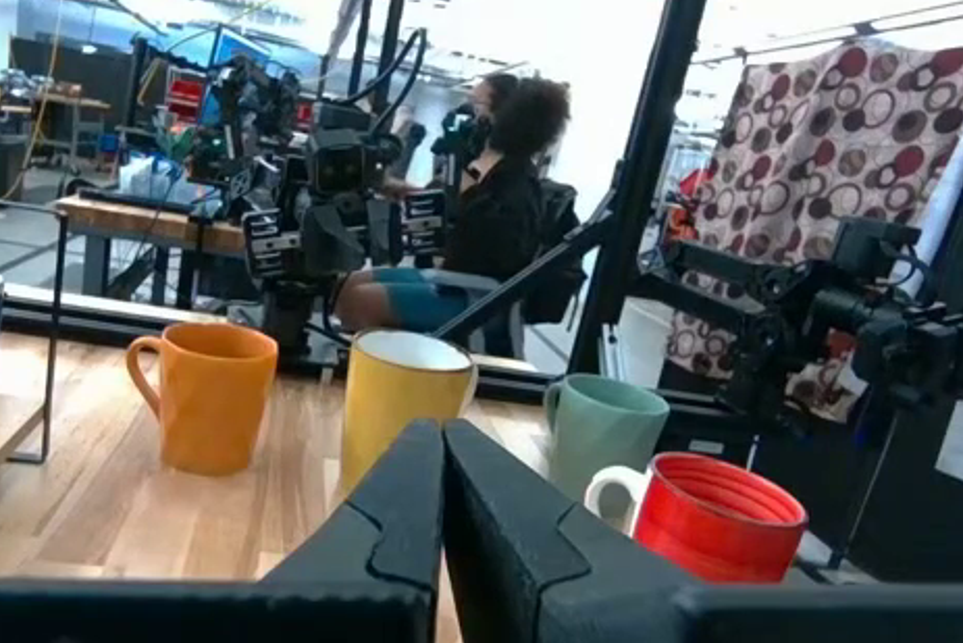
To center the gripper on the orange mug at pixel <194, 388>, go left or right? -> left
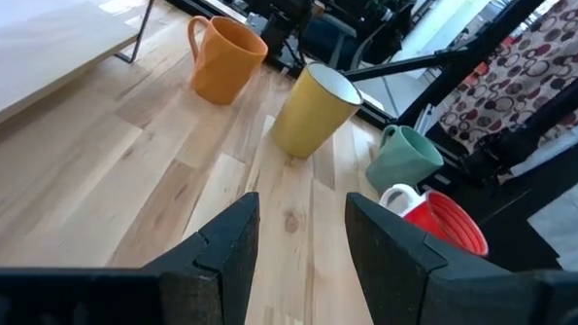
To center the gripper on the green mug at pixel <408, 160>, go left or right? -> right
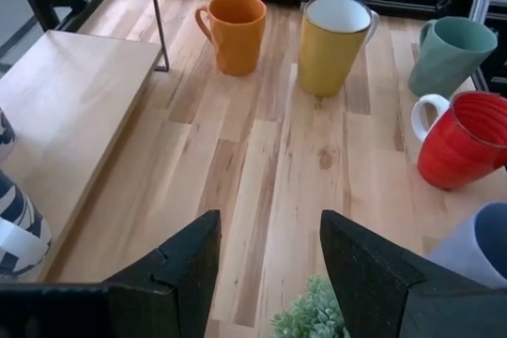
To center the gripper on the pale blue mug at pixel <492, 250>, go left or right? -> right
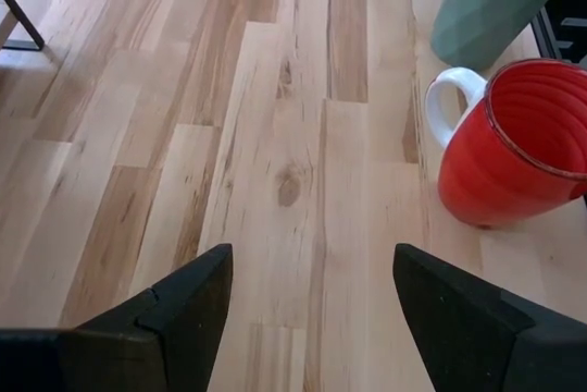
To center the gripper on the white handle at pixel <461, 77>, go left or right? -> right
